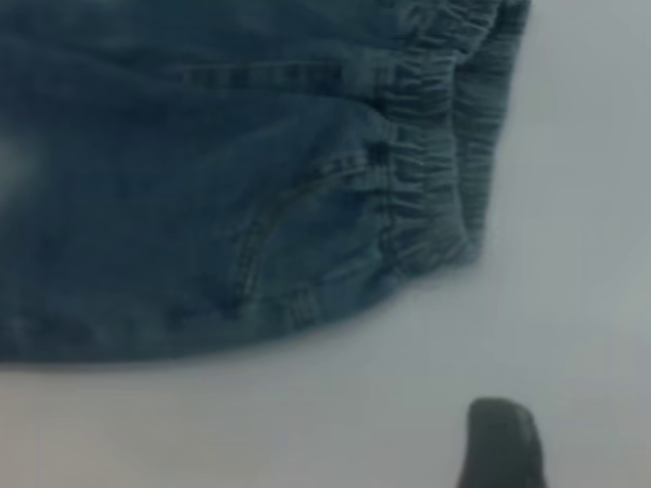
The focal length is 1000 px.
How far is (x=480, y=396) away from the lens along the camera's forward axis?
470 mm

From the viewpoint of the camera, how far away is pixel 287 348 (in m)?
0.49

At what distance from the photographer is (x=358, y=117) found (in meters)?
0.56

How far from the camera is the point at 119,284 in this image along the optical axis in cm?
51.4

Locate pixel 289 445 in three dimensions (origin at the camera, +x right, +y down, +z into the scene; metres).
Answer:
(-0.016, 0.092, 0.462)

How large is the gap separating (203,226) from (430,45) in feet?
0.57

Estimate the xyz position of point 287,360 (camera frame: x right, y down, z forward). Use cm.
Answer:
(-1.8, 5.6, 48.8)

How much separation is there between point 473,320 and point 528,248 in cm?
5.3

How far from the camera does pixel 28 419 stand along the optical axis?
481 millimetres

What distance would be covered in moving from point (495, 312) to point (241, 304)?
0.413ft

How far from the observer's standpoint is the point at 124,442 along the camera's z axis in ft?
1.54

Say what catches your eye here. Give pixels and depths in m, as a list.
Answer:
- waistband [444, 132]: 0.550 m

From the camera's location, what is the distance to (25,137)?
57.6cm

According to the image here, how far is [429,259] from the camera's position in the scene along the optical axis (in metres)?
0.51

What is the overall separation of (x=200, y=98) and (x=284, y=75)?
1.97 inches
